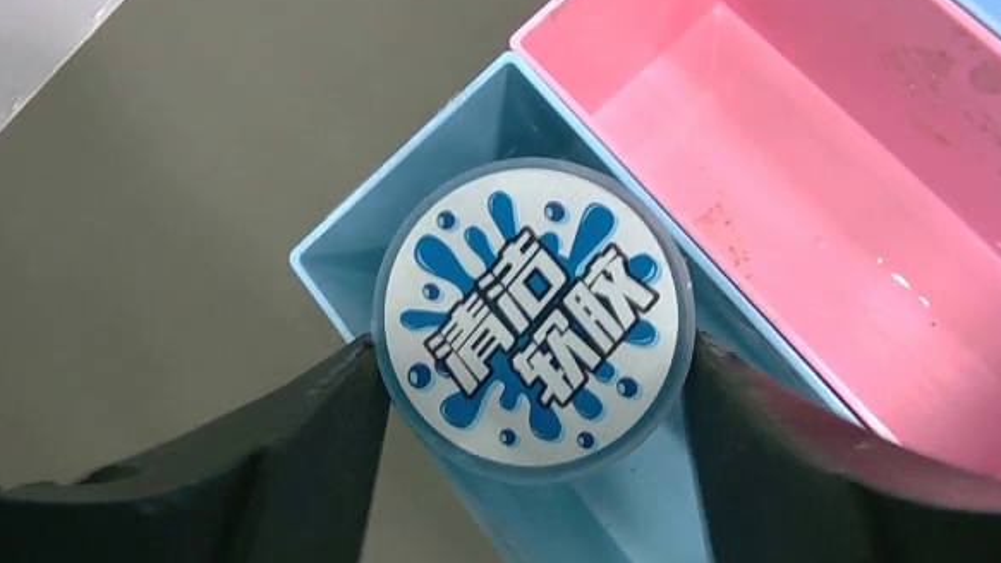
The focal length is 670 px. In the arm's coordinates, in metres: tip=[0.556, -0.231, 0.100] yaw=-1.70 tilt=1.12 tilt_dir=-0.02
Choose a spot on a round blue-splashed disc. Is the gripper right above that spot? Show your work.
Round blue-splashed disc: pixel (533, 311)
Where the gripper would land: (533, 350)
Error right in the image: about 0.004 m
Error up in the image: about 0.006 m
Image right, in the arm's axes = (cos(yaw), sin(yaw)) = (cos(-1.70), sin(-1.70)) = (-0.129, -0.992)
Image up, in the arm's axes = (-sin(yaw), cos(yaw)) = (0.992, -0.129)
Move = error right * image right + error up * image up = 0.004 * (-0.129, -0.992) + 0.006 * (0.992, -0.129) = (0.005, -0.005) m
New position = tip + move = (0.556, -0.231) + (0.005, -0.005) = (0.561, -0.236) m
Length of the move = sqrt(0.005^2 + (-0.005)^2) = 0.007 m
Lined up (within 0.02 m)? 0.007 < 0.02, so yes
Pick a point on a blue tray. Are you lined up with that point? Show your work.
Blue tray: pixel (630, 555)
Where the gripper would land: (533, 350)
Error right in the image: about 0.015 m
Error up in the image: about -0.052 m
Image right, in the arm's axes = (cos(yaw), sin(yaw)) = (cos(-1.70), sin(-1.70)) = (-0.129, -0.992)
Image up, in the arm's axes = (-sin(yaw), cos(yaw)) = (0.992, -0.129)
Move = error right * image right + error up * image up = 0.015 * (-0.129, -0.992) + (-0.052) * (0.992, -0.129) = (-0.054, -0.008) m
New position = tip + move = (0.556, -0.231) + (-0.054, -0.008) = (0.502, -0.239) m
Length of the move = sqrt((-0.054)^2 + (-0.008)^2) = 0.055 m
Lined up (within 0.02 m)? 0.055 >= 0.02, so no
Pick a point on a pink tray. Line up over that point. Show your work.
Pink tray: pixel (795, 110)
Where the gripper would land: (533, 350)
Error right in the image: about 0.069 m
Error up in the image: about 0.075 m
Image right, in the arm's axes = (cos(yaw), sin(yaw)) = (cos(-1.70), sin(-1.70)) = (-0.129, -0.992)
Image up, in the arm's axes = (-sin(yaw), cos(yaw)) = (0.992, -0.129)
Move = error right * image right + error up * image up = 0.069 * (-0.129, -0.992) + 0.075 * (0.992, -0.129) = (0.065, -0.078) m
New position = tip + move = (0.556, -0.231) + (0.065, -0.078) = (0.621, -0.309) m
Length of the move = sqrt(0.065^2 + (-0.078)^2) = 0.102 m
Lined up to begin with (within 0.02 m)? 0.102 >= 0.02, so no
